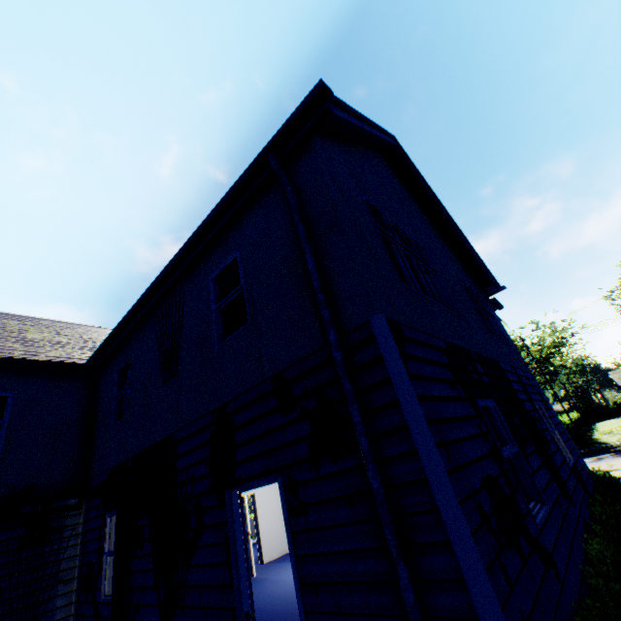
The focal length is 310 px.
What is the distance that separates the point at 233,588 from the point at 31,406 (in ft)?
27.1

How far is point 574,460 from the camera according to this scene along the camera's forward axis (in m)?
8.23

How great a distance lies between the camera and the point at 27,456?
26.7 ft

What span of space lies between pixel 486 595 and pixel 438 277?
5.91m

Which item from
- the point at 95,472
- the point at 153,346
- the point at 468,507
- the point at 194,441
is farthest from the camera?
the point at 95,472

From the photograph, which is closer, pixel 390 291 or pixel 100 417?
pixel 390 291

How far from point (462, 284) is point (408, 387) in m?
7.34

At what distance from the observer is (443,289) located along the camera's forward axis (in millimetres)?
7008

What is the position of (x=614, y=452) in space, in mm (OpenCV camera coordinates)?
(24324, 11367, 24828)

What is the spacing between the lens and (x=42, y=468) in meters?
8.22

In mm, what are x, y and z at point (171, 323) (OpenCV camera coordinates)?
(-3169, 298, 7066)

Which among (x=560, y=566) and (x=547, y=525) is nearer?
(x=560, y=566)

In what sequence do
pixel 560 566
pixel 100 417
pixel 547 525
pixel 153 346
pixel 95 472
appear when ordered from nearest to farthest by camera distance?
1. pixel 560 566
2. pixel 547 525
3. pixel 153 346
4. pixel 95 472
5. pixel 100 417

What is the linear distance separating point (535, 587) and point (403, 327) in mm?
2744

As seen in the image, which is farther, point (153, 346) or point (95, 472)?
point (95, 472)

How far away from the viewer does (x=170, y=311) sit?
724cm

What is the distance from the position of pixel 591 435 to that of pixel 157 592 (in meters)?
48.1

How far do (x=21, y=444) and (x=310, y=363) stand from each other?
359 inches

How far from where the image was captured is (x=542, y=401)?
934cm

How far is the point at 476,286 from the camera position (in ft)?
38.1

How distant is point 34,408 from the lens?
28.5 ft

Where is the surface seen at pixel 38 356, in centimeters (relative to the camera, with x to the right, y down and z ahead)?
(-816, 138, 930)

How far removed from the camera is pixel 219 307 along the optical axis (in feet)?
19.1
